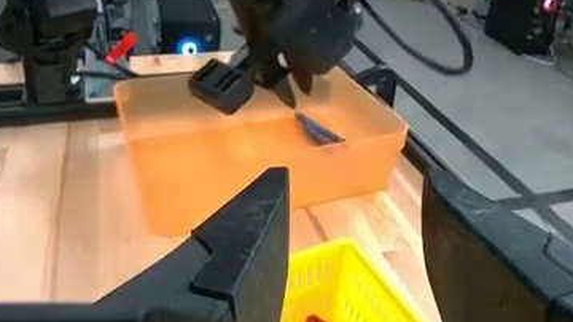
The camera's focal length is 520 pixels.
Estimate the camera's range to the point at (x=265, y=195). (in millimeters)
92 mm
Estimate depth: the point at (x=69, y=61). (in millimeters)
578 mm
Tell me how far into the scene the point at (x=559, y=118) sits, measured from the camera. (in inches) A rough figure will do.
101 in
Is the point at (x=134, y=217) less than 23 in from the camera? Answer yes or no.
Yes
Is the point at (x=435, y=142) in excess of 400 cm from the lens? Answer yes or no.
No
